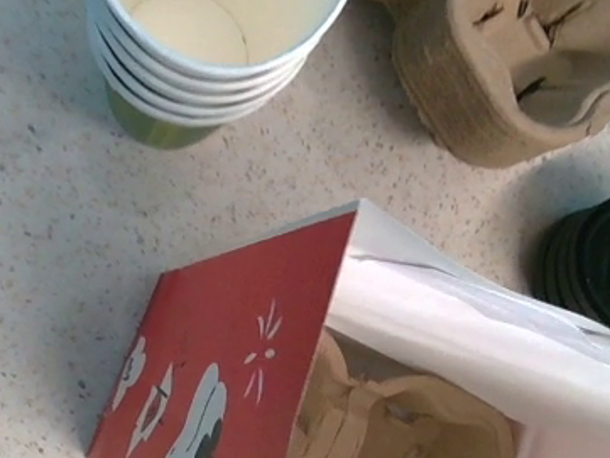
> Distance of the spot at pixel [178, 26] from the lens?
306 mm
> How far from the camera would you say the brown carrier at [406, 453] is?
384 mm
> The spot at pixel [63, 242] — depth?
346 mm
